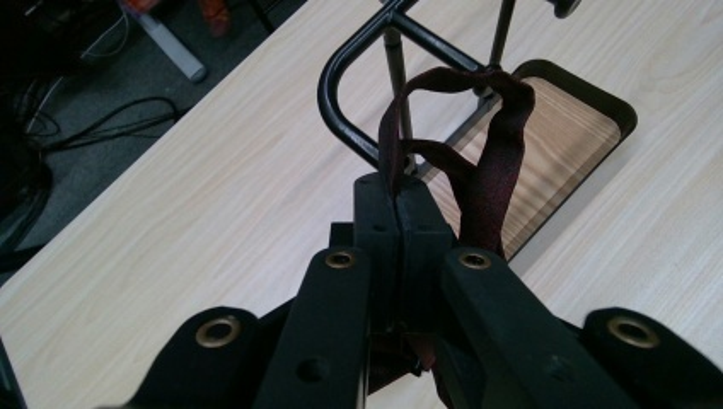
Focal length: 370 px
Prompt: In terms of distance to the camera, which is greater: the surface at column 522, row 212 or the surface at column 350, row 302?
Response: surface at column 522, row 212

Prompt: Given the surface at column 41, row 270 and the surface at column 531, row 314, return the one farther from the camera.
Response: surface at column 41, row 270

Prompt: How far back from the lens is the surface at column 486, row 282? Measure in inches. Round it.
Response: 3

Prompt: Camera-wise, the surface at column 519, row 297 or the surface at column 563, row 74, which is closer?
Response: surface at column 519, row 297

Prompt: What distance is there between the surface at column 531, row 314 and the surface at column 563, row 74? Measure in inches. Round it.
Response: 12

